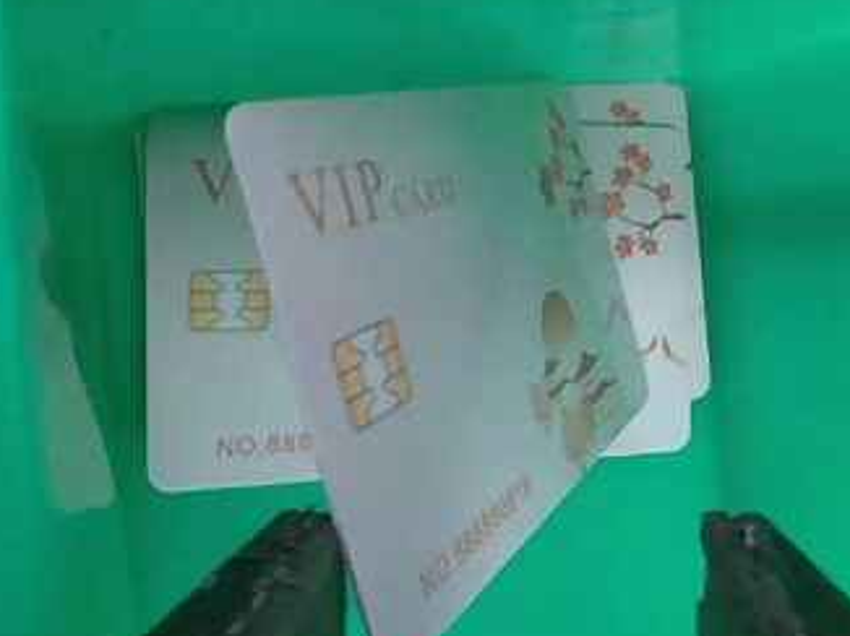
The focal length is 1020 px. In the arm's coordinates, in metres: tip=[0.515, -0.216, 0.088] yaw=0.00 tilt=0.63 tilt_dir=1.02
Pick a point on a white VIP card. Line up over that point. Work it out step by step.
White VIP card: at (225, 426)
Spot straight below the gripper: (493, 548)
Gap right in the picture ≈ -0.022 m
Gap up in the picture ≈ 0.006 m
Picture right, in the arm's axes = (cos(yaw), sin(yaw)) = (cos(0.00), sin(0.00)) = (1.000, 0.000)
Picture up, in the arm's axes = (-sin(yaw), cos(yaw)) = (0.000, 1.000)
Move = gap right × picture right + gap up × picture up = -0.022 × (1.000, 0.000) + 0.006 × (0.000, 1.000) = (-0.022, 0.006) m
Goal = tip + move = (0.515, -0.216) + (-0.022, 0.006) = (0.493, -0.210) m
Length of the move = √((-0.022)² + 0.006²) = 0.023 m
Lined up to begin with (within 0.02 m)? 0.023 ≥ 0.02, so no
